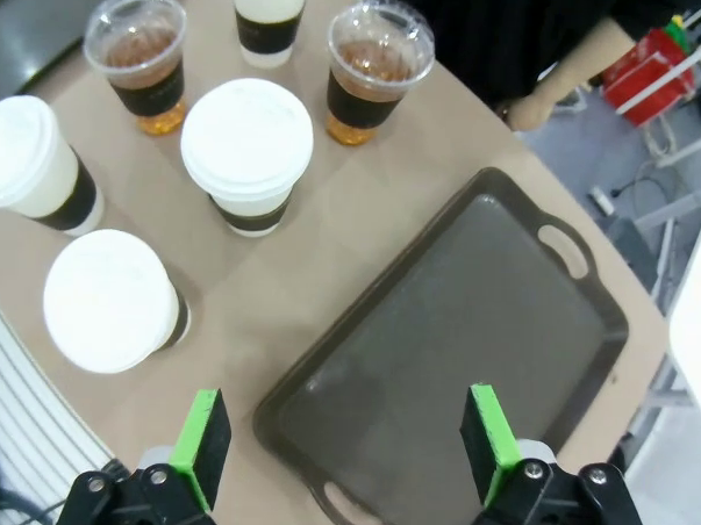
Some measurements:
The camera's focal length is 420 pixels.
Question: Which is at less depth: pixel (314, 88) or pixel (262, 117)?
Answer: pixel (262, 117)

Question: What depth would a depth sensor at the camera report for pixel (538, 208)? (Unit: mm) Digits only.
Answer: 459

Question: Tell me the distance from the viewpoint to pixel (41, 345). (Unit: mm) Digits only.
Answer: 350

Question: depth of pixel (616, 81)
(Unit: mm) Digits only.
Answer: 1656

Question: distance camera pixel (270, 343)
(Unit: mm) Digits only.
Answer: 399

